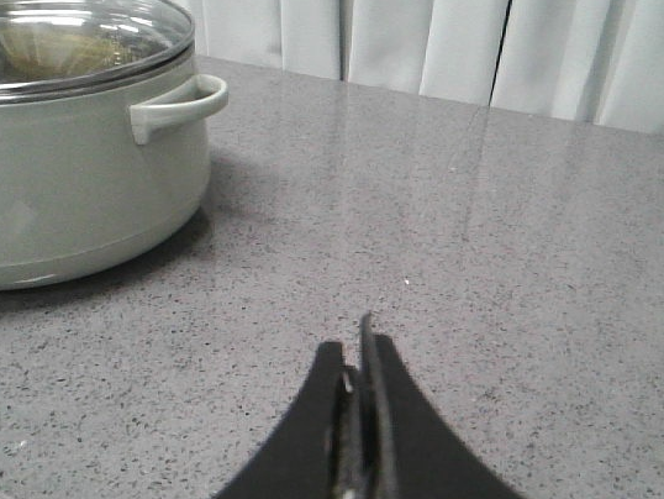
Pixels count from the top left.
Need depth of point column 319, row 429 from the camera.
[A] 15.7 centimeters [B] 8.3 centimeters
B
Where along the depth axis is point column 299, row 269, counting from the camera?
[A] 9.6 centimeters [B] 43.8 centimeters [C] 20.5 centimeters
B
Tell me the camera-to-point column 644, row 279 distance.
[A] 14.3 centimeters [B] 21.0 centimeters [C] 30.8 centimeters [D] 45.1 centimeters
D
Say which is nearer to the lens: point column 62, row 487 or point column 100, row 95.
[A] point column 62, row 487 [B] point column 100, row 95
A
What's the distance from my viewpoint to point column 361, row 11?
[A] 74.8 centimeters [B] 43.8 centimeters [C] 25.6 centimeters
A
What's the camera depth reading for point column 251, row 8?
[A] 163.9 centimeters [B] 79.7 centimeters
B
